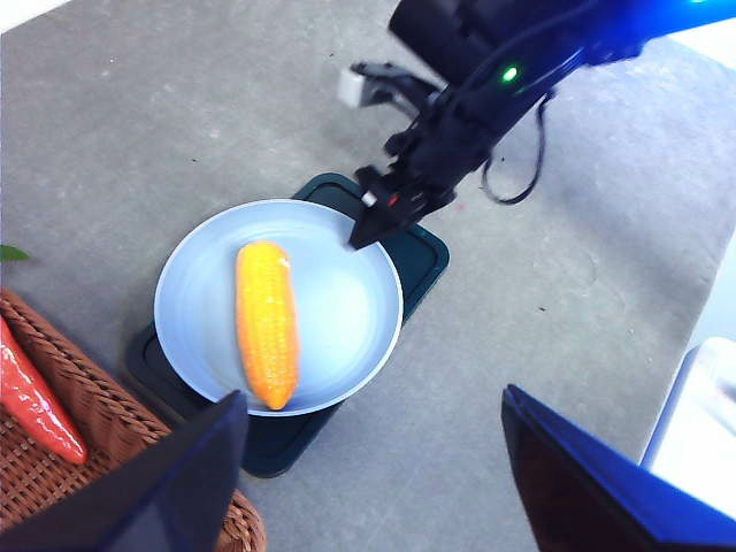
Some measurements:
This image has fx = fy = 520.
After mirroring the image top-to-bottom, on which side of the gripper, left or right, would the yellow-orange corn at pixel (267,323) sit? left
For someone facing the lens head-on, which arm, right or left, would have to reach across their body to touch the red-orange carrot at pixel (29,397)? left
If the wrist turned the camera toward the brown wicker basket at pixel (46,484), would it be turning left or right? left
